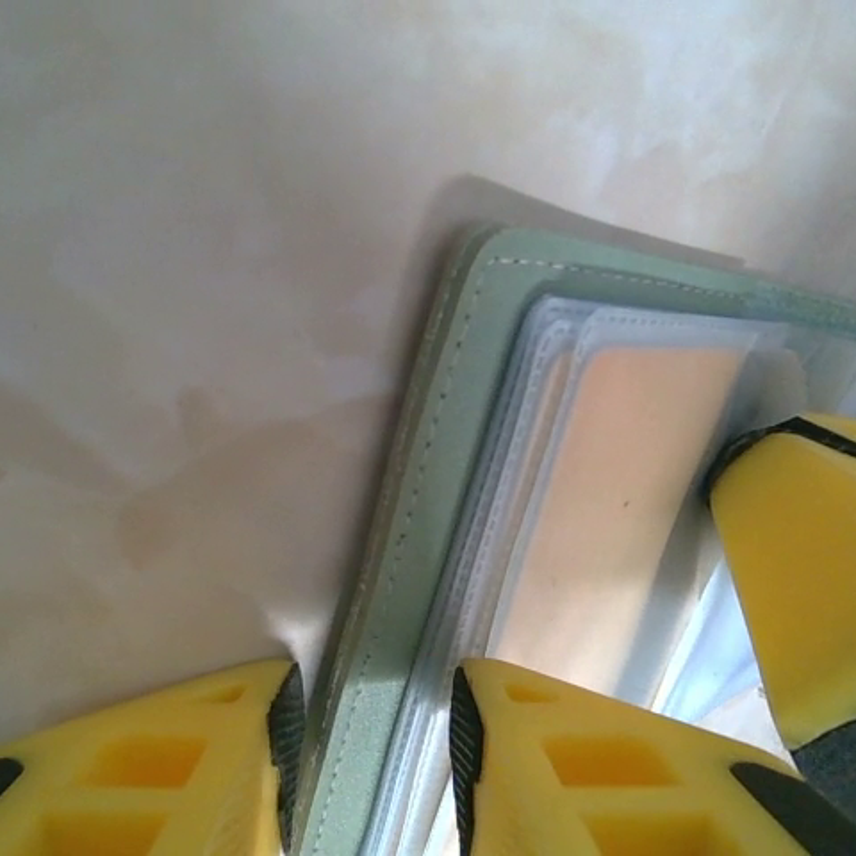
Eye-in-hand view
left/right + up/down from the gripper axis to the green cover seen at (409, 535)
0.4 centimetres right, 2.1 centimetres up
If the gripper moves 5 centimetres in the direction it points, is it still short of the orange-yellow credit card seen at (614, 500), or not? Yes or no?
no
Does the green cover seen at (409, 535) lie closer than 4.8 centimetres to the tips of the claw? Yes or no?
yes
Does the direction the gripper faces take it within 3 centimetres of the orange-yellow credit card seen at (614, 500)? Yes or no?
no
